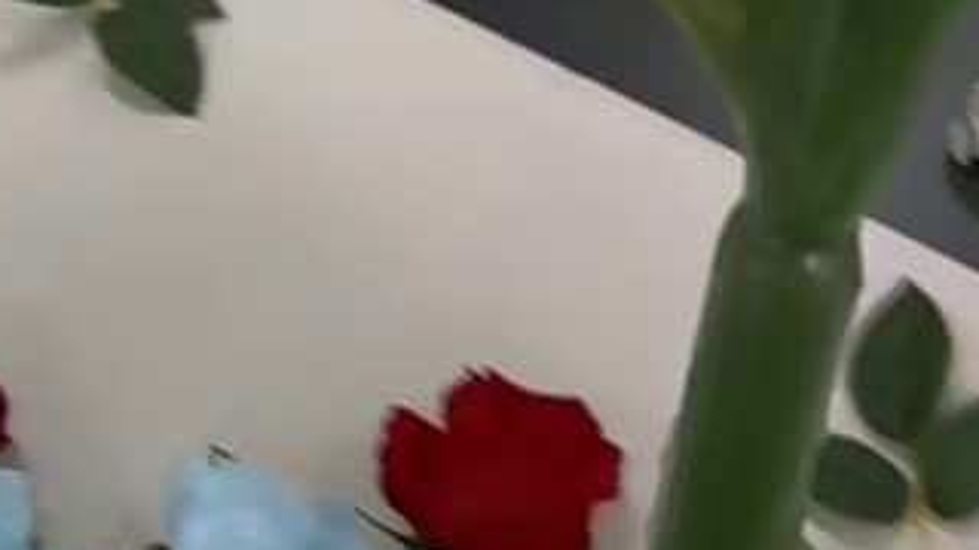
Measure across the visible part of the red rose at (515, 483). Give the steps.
Actual span: about 7.6 cm
Edges: (379, 440), (595, 509)
Apparent span = sqrt((595 - 379)^2 + (509 - 440)^2) = 227 px
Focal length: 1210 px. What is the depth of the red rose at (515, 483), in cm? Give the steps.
Distance from the camera = focal length * actual span / apparent span = 1210 * 7.6 / 227 = 40.5 cm
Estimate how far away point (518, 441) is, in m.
0.387
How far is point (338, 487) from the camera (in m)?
0.443
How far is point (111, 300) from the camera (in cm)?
49.0
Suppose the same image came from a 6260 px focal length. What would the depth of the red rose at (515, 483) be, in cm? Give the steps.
Distance from the camera = focal length * actual span / apparent span = 6260 * 7.6 / 227 = 209.6 cm
